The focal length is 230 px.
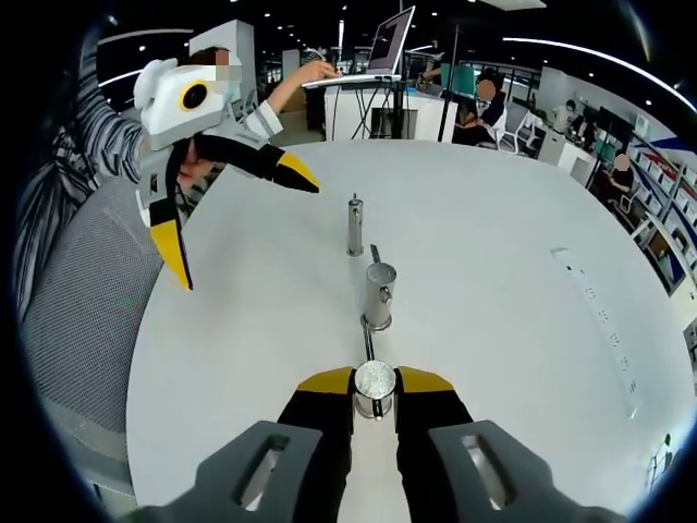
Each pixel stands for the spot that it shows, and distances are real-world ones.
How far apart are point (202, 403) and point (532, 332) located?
31.5 centimetres

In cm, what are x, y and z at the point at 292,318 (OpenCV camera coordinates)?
(-6.3, 4.6, 19.5)

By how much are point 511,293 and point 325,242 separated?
0.720 ft

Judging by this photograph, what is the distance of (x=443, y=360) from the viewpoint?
17.1cm

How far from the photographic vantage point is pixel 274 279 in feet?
0.73

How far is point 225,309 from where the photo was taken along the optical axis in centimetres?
19.5

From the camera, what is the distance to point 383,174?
0.38 meters

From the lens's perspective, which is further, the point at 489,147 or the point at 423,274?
the point at 489,147

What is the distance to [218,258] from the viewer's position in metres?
0.24

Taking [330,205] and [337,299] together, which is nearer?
[337,299]

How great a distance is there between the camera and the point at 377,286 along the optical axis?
0.474 feet

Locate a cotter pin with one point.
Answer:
(367, 337)

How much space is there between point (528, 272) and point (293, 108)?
16.875ft

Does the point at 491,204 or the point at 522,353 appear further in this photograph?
the point at 491,204

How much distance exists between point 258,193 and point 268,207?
5.7 cm

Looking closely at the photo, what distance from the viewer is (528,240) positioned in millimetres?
281

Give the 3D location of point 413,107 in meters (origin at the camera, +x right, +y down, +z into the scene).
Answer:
(0.428, -1.356, 1.589)

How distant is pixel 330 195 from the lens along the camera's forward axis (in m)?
0.33
